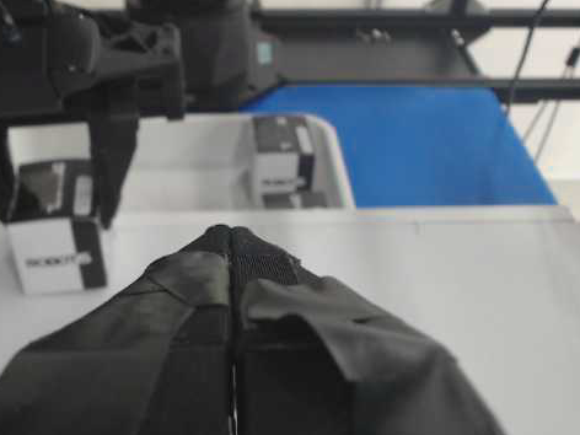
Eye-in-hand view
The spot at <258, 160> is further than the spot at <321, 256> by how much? The range offset of the spot at <258, 160> beyond the spot at <321, 256> is 13.5 cm.
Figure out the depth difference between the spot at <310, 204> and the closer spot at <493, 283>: The extra depth of the spot at <310, 204> over the spot at <493, 283> is 9.6 cm.
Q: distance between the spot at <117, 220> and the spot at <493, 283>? In the real scene, the spot at <117, 220> and the spot at <493, 283> are separated by 26.2 cm, point to point.
